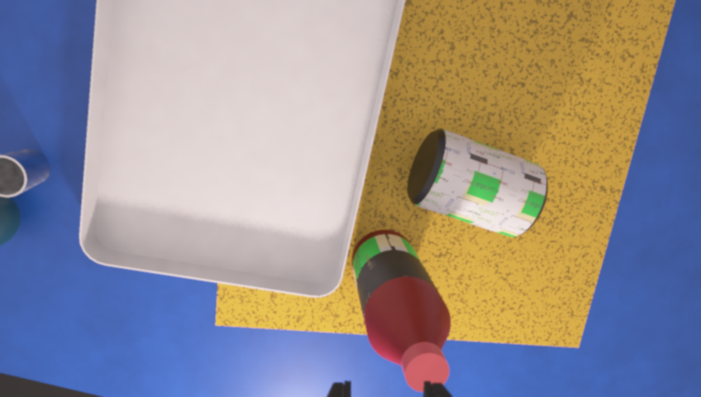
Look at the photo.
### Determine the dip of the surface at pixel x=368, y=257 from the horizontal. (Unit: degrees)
90°

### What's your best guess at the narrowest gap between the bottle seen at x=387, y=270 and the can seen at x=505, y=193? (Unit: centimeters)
4.1 centimetres

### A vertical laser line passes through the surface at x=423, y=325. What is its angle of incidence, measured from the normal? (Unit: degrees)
62°

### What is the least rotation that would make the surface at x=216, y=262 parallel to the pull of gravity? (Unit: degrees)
89°

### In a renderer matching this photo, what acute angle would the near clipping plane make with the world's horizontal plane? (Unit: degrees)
16°

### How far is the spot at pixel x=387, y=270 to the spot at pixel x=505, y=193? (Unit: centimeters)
12.4 centimetres

